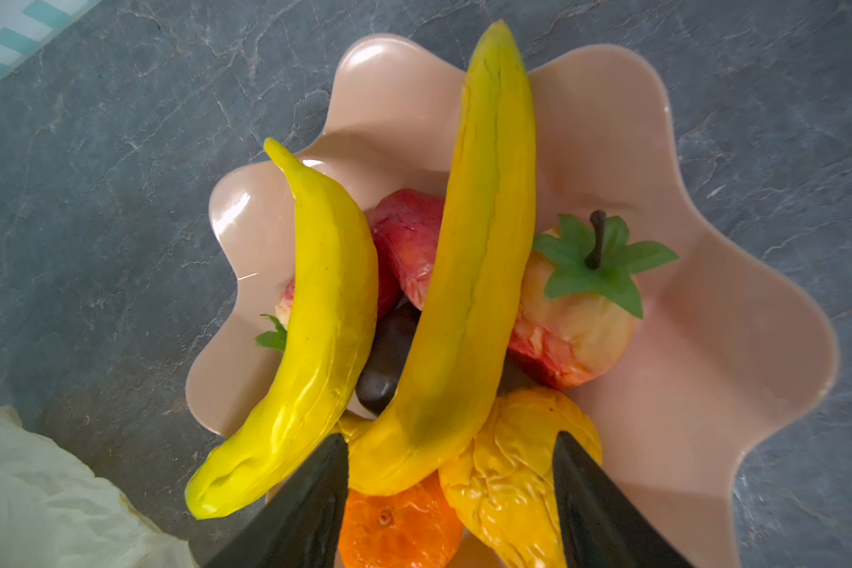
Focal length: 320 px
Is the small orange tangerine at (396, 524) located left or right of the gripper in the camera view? Left
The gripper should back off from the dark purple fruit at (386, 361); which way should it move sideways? Right
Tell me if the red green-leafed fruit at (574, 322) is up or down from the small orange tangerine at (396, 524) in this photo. Up
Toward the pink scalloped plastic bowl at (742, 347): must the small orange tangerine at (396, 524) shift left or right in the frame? Right
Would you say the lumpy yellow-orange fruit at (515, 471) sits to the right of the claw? Yep
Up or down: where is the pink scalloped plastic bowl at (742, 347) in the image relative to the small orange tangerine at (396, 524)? Up
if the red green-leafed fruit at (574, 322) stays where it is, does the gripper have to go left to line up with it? Nope
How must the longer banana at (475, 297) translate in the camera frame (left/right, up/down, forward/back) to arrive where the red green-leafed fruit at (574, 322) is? 3.6 centimetres to the right, 0.9 centimetres down, 1.1 centimetres forward
